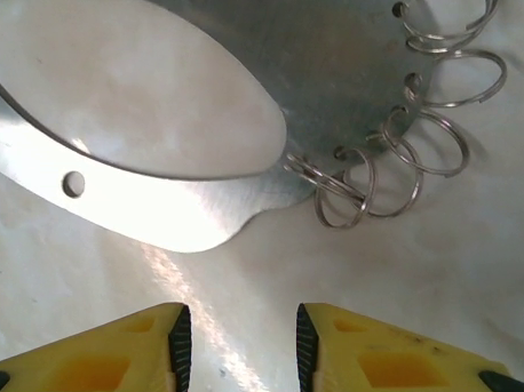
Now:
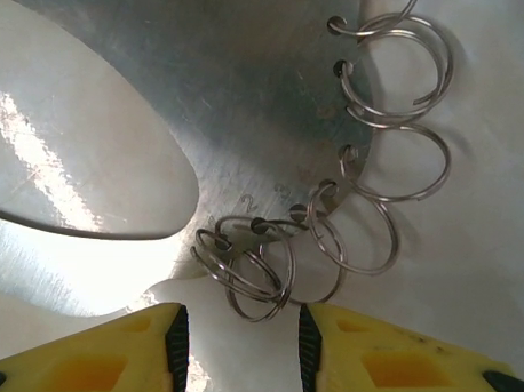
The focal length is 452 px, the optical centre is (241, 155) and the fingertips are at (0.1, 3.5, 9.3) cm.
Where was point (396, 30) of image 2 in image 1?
out of view
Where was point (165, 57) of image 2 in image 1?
[250, 22]
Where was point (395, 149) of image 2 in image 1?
[455, 75]
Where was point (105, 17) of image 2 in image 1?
out of view
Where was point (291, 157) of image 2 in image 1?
[362, 90]
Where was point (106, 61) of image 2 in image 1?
[203, 30]
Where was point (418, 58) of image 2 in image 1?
out of view
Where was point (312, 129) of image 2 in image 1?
[379, 64]
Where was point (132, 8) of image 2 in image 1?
out of view
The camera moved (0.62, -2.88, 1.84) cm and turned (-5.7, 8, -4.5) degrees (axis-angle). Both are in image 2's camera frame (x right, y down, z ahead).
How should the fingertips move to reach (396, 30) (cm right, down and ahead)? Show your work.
In image 1: out of view, so can't triangulate
Depth ≈ 10.3 cm
Right of the camera = (x - centre x) * depth / focal length = (396 - 241) * 10.3 / 452 = 3.5 cm
Down from the camera = (y - centre y) * depth / focal length = (30 - 155) * 10.3 / 452 = -2.8 cm
From the fingertips = (right, down, depth) - fingertips = (3.5, -2.8, 10.3) - (0.1, 3.5, 9.3) = (3.4, -6.3, 1.0) cm
If I closed now, would that point be between the fingertips? no
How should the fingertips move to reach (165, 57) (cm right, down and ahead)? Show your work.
In image 1: (250, 22)
Lens distortion: small
Without the rotation = (250, 22) rotated by (5.7, -8, 4.5) degrees = (199, -31)
Disparity in y = -31 - 57 = -88 px
Pixels from centre = -31 - 155 = -186 px
Depth = (focal length * move down - pixels from centre * move ahead) / disparity = (452 * (-2.88) - (-186) * 1.84) / (-88) = (-1301.76 - (-342.24)) / (-88) = -959.52 / (-88) = 10.9 cm
Right of the camera = (x - centre x) * depth / focal length = (165 - 241) * 10.9 / 452 = -1.8 cm
Down from the camera = (y - centre y) * depth / focal length = (57 - 155) * 10.9 / 452 = -2.4 cm
From the fingertips = (right, down, depth) - fingertips = (-1.8, -2.4, 10.9) - (0.1, 3.5, 9.3) = (-1.9, -5.9, 1.6) cm
If I closed now, would that point be between the fingertips? no
